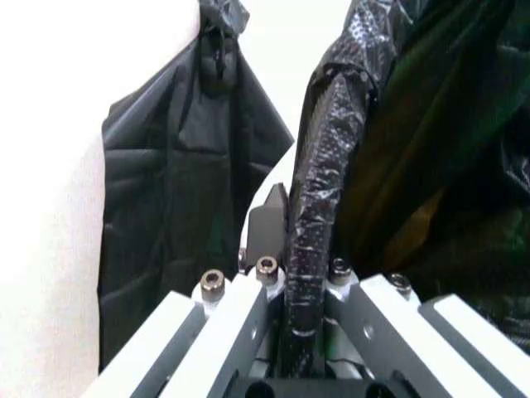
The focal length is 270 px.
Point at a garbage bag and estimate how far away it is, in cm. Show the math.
Position in the image: (194, 141)
Opposite edges: (105, 182), (257, 186)
Apparent span = √((257 − 105)² + (186 − 182)²) = 152 px
Real span ≈ 20.2 cm
Depth = focal length × real span / apparent span = 270 × 20.2 / 152 = 35.9 cm
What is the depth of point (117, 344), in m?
0.322
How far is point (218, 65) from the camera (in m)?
0.368
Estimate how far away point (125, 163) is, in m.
0.293
